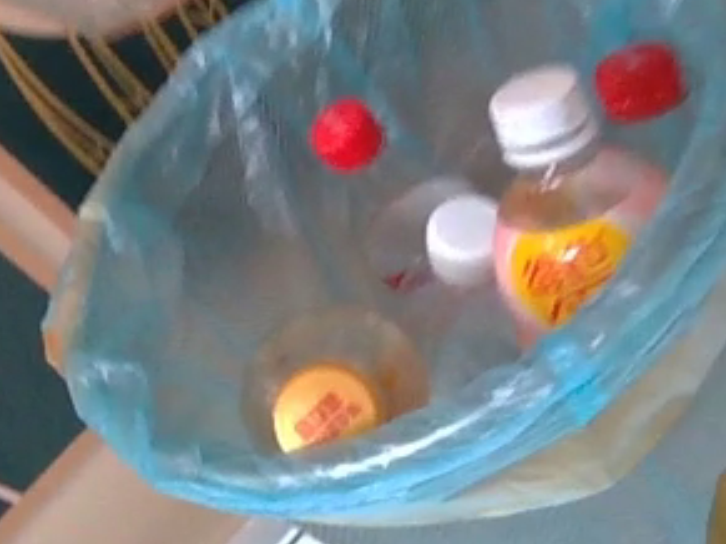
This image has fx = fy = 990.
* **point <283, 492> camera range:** 10 inches
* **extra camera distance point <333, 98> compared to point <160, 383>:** 4 inches
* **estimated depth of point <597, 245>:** 12 inches
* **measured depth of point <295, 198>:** 18 inches
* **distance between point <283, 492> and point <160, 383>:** 3 inches
